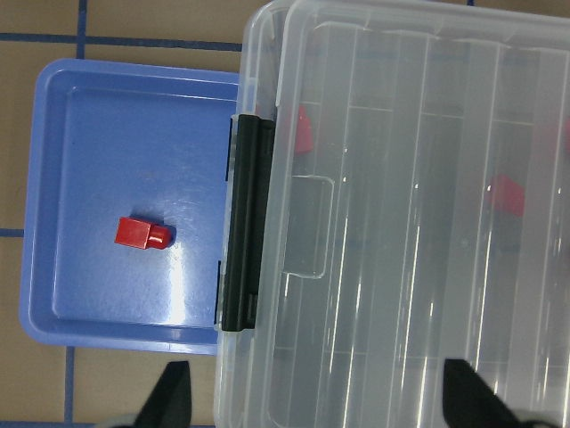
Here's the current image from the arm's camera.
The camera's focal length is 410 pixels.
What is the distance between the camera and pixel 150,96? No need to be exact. 0.51 m
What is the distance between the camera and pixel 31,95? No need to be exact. 0.50 m
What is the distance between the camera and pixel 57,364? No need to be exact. 0.50 m
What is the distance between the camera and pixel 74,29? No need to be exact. 0.51 m
